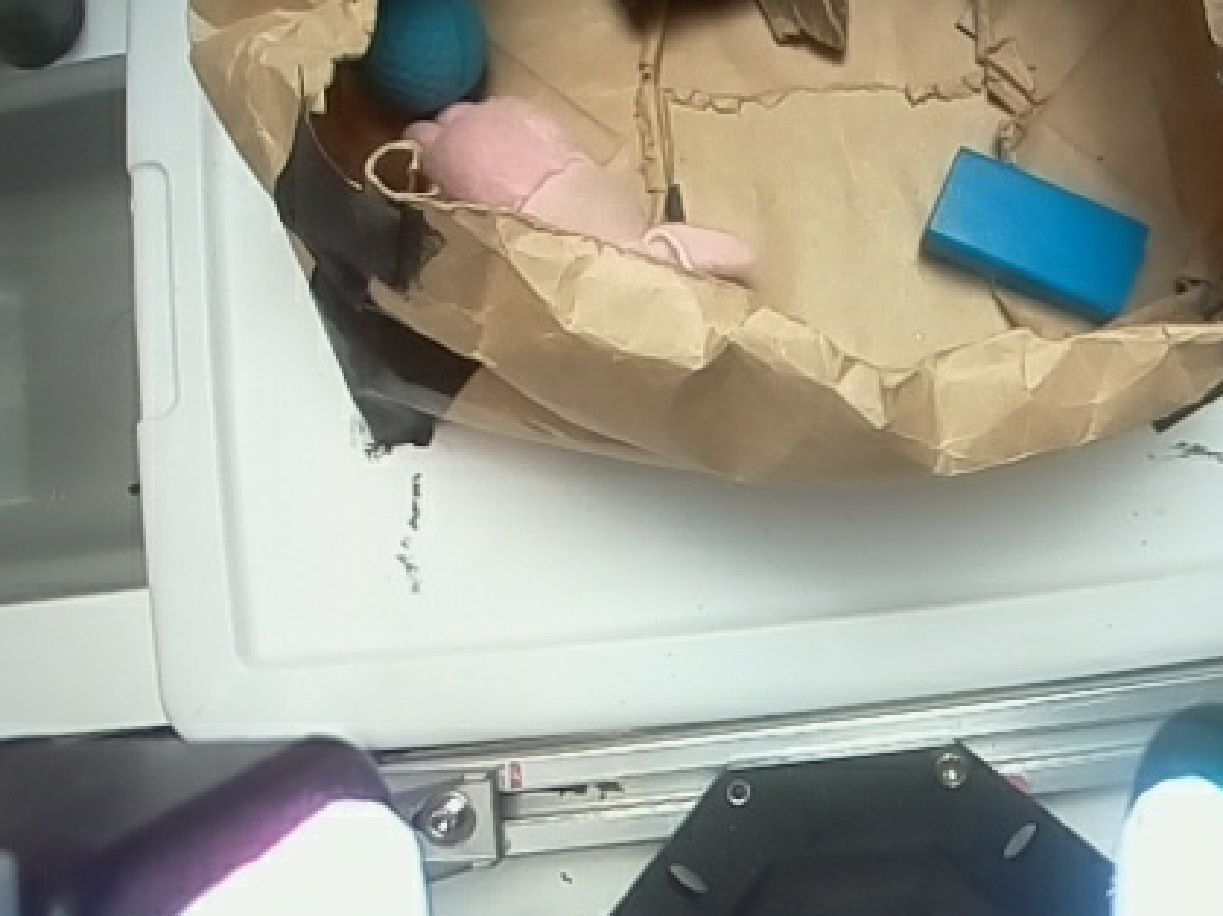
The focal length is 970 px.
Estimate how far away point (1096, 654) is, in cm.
27.8
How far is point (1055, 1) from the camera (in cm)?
29.9
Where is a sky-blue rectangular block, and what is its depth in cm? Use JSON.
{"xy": [1008, 226], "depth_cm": 28.0}
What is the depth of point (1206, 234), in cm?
27.3
